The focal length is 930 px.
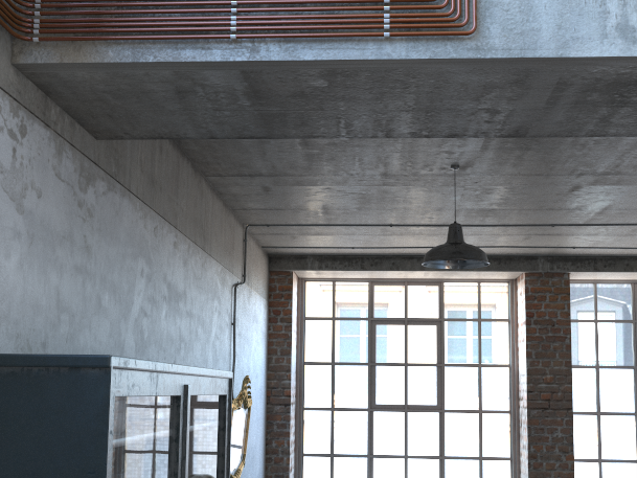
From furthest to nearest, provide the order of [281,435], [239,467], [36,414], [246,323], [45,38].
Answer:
[281,435] > [246,323] > [239,467] > [45,38] > [36,414]

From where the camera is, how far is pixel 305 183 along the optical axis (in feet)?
25.3

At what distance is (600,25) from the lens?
344 cm

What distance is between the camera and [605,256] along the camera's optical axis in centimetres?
1149

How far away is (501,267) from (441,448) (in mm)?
2529

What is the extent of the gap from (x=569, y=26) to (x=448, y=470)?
9.43 m

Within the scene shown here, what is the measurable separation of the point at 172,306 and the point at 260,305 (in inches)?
186

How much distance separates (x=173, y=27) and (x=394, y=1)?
0.84 meters

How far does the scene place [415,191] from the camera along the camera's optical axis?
7.96 m

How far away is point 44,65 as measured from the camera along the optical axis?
11.8 feet

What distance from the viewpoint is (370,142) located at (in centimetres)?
641

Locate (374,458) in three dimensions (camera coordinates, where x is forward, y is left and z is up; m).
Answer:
(12.12, -0.74, -2.88)

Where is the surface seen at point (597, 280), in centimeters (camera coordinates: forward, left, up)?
(1224, -368, -55)

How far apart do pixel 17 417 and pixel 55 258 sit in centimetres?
135

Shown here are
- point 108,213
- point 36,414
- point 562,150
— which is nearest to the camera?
point 36,414

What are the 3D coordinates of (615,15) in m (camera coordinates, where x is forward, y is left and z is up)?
(3.44, -1.09, 0.82)

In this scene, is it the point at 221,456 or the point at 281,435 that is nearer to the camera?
the point at 221,456

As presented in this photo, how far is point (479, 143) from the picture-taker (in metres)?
6.40

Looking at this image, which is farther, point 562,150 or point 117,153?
point 562,150

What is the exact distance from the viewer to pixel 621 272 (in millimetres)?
11467

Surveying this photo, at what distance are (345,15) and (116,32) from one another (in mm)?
879

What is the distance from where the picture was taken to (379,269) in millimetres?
11657

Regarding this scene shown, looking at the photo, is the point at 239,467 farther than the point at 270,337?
No
